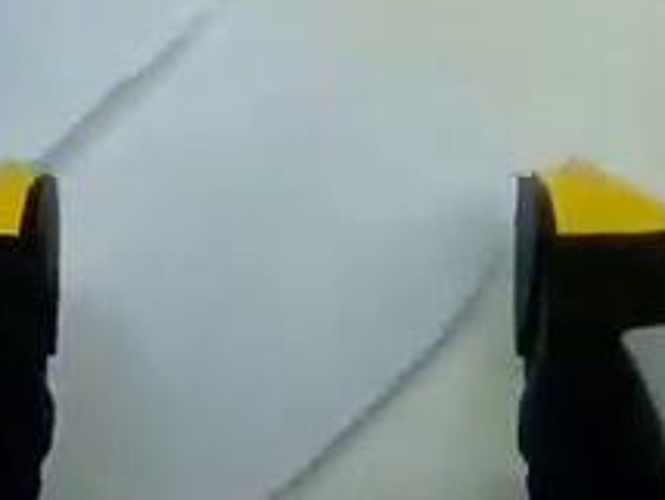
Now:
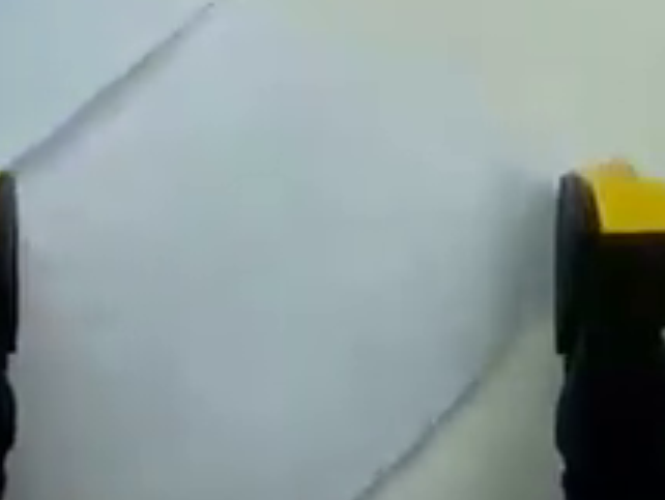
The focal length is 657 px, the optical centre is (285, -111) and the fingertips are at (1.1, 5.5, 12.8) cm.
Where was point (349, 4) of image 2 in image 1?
[343, 13]
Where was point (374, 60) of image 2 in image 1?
[366, 67]
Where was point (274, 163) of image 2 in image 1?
[275, 161]
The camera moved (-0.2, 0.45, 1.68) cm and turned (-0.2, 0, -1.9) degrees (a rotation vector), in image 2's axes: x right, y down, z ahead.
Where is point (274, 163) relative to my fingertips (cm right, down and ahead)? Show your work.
In image 1: (275, 161)
Lens distortion: too large to triangulate
Estimated depth ≈ 13.5 cm
Right of the camera ≈ -0.2 cm
Down from the camera ≈ 6.0 cm
From the fingertips = (right, down, depth) - fingertips = (-0.2, 6.0, 13.5) - (1.1, 5.5, 12.8) = (-1.3, 0.5, 0.7) cm
Between the fingers? maybe
